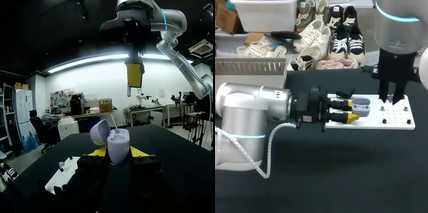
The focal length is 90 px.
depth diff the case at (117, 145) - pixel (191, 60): -223 cm
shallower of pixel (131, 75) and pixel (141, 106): pixel (131, 75)
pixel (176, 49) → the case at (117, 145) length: 419 cm
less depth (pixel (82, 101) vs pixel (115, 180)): pixel (115, 180)
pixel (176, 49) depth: 238 cm
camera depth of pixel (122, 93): 306 cm
